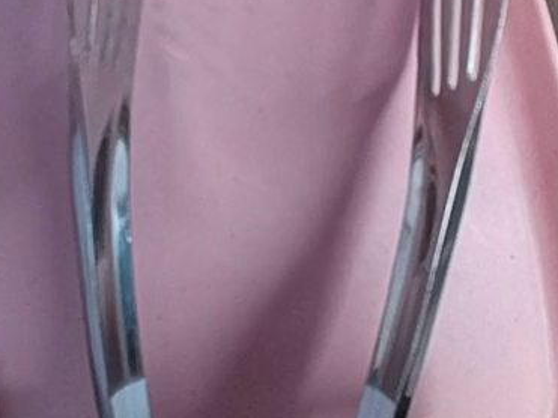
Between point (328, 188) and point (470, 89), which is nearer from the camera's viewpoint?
point (470, 89)

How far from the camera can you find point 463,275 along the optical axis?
0.354ft

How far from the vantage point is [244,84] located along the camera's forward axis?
10.1 cm

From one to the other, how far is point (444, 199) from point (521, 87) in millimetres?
42

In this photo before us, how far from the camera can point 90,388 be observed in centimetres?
10.4

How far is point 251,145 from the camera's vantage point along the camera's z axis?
102 millimetres

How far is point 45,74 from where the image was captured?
0.097 m

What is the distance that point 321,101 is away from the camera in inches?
4.02

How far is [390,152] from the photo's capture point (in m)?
0.104

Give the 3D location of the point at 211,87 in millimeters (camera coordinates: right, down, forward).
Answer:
(-14, -25, 100)

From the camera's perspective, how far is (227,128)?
3.99 inches

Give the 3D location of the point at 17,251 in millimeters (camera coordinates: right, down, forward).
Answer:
(-57, 10, 100)

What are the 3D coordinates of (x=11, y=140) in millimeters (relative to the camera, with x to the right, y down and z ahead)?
(-58, -14, 98)

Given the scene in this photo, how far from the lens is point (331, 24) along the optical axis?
0.101 metres

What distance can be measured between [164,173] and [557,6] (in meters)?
0.103

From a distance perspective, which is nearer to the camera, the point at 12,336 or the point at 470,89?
the point at 470,89

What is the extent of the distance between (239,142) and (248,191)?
0.40 inches

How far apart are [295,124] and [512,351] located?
0.075 metres

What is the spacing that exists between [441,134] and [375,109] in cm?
2.2

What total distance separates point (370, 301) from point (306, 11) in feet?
0.207
